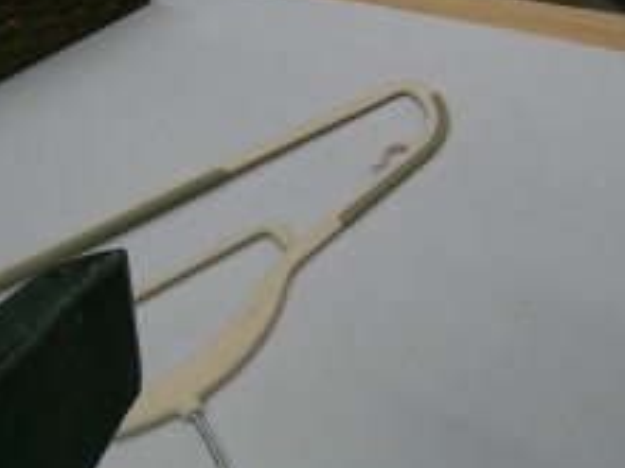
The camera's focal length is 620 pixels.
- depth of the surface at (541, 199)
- Approx. 11.3 in
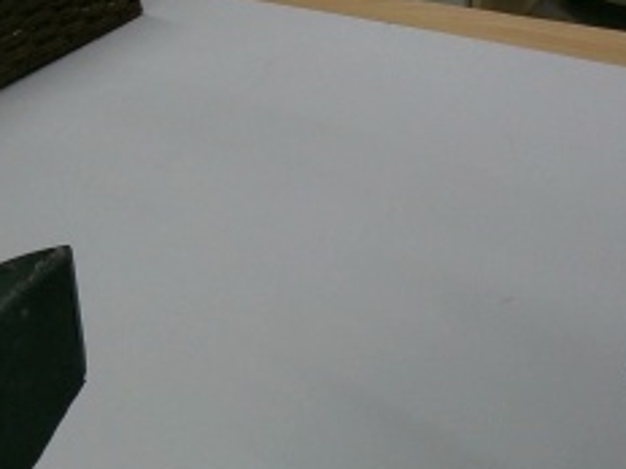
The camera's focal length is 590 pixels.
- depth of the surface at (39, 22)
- Approx. 17.9 in
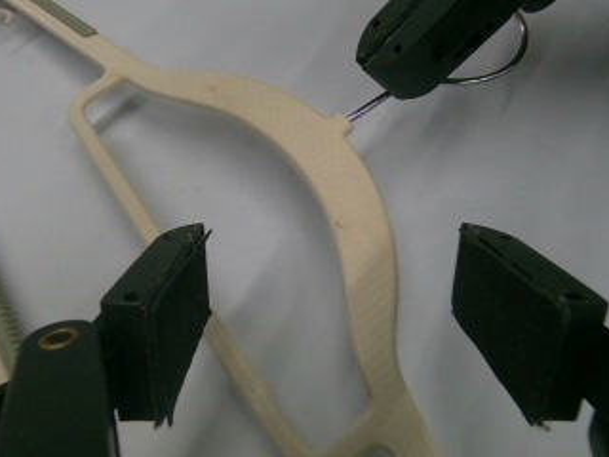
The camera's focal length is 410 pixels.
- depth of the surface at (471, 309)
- Approx. 3.6 in
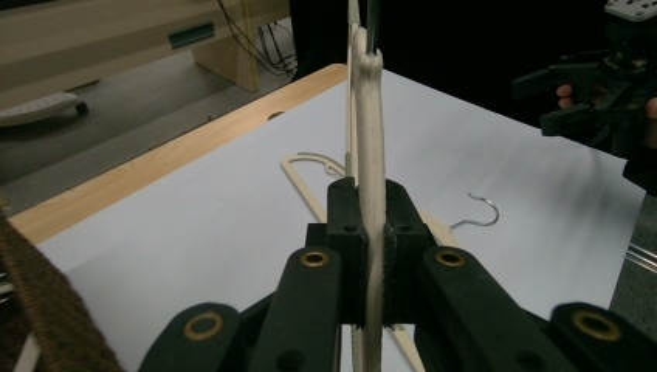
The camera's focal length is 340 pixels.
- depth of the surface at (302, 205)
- Approx. 16.5 in
